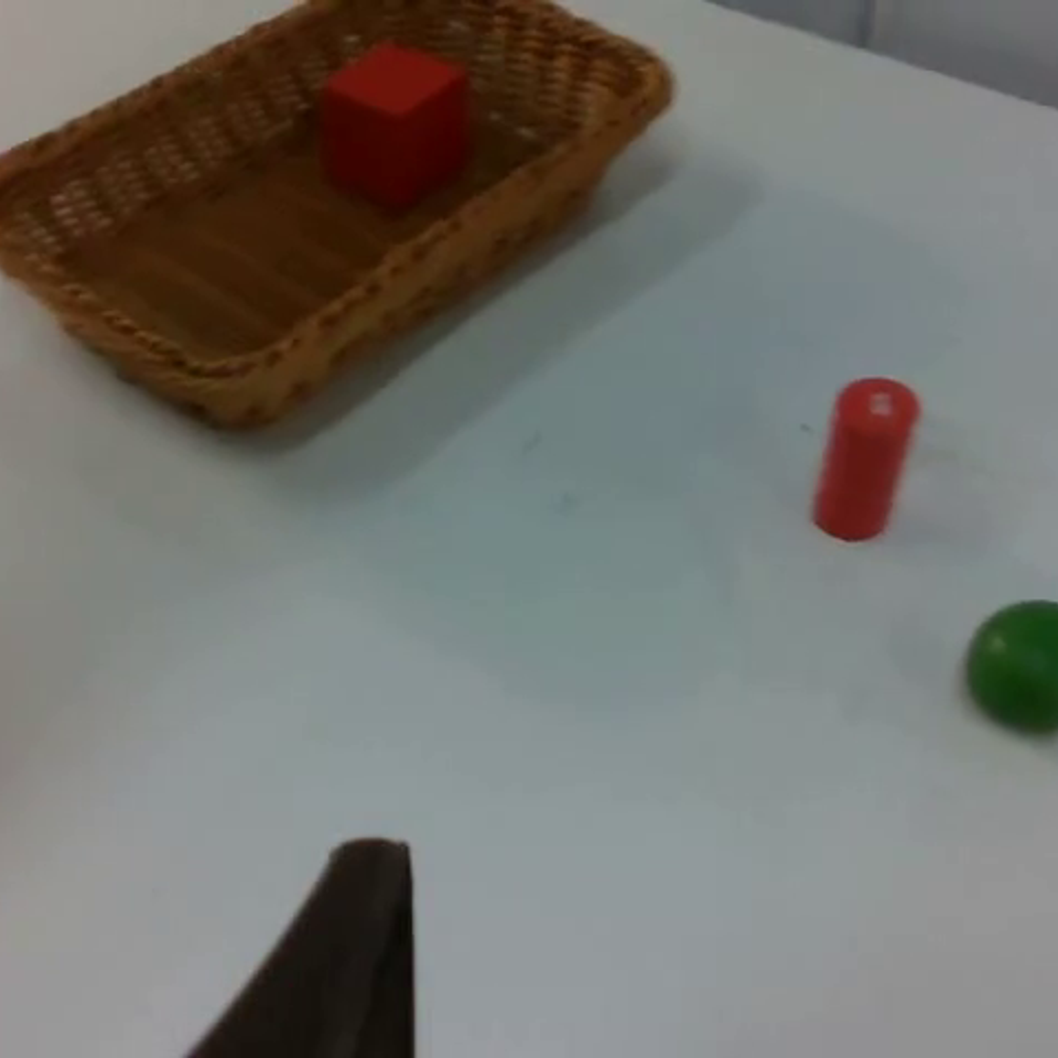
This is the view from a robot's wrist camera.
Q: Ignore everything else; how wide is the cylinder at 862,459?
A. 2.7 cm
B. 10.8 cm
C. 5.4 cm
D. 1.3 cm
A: A
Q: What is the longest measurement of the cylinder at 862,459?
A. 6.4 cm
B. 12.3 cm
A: A
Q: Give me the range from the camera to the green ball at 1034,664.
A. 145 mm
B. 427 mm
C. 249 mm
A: B
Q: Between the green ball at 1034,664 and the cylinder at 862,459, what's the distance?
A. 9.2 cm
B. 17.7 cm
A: A
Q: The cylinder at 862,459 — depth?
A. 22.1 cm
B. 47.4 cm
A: B
